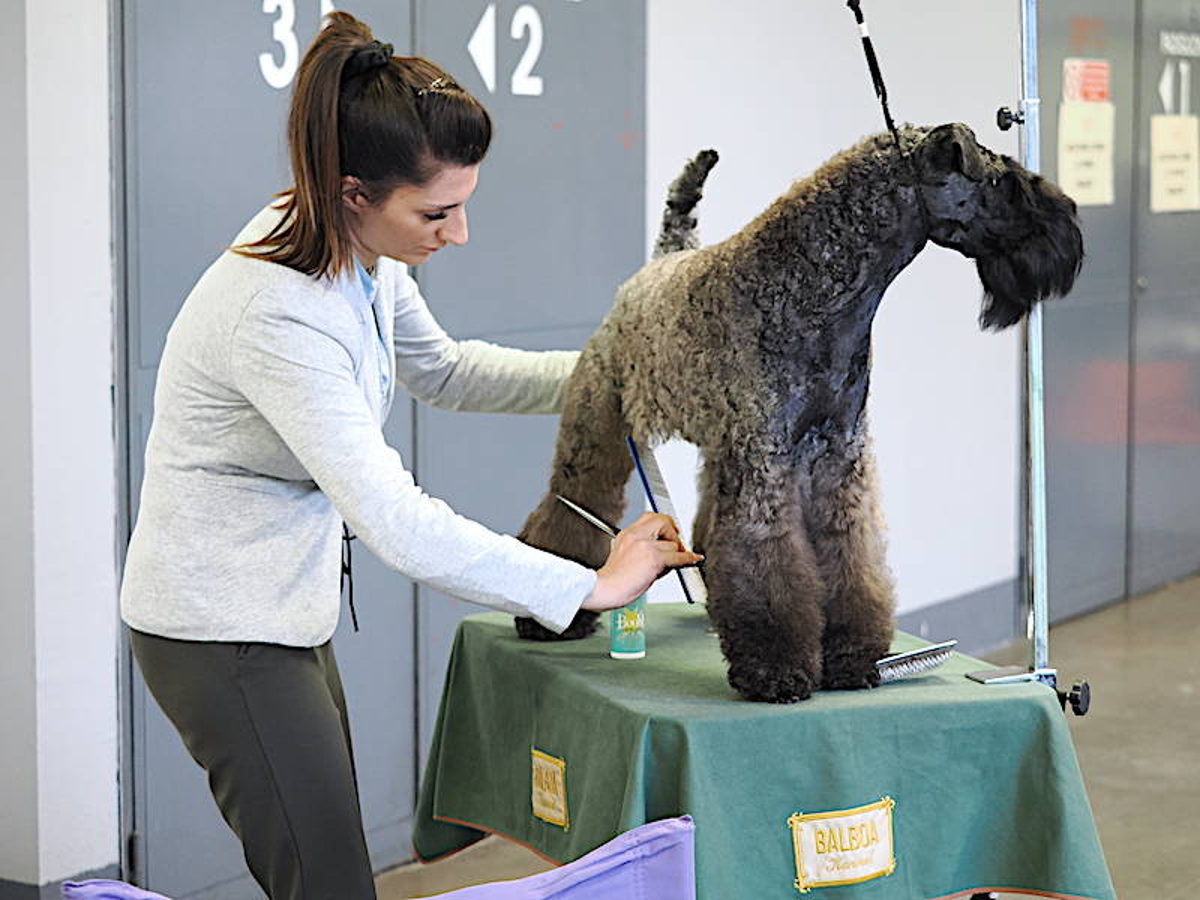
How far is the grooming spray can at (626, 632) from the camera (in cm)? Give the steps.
Edge pixels: (639, 597), (639, 659)
Actual span across the line of sight ~ 8.3 cm
Span in the image = 659 - 597 = 62 px
Focal length ~ 1680 px
Depth = focal length * actual span / span in the image = 1680 * 8.3 / 62 = 224.9 cm
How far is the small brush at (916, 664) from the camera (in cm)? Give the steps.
Edge pixels: (876, 666), (957, 645)
Actual span across the line of sight ~ 10.7 cm
Span in the image = sqrt((957 - 876)**2 + (666 - 645)**2) = 84 px
Depth = focal length * actual span / span in the image = 1680 * 10.7 / 84 = 214.0 cm
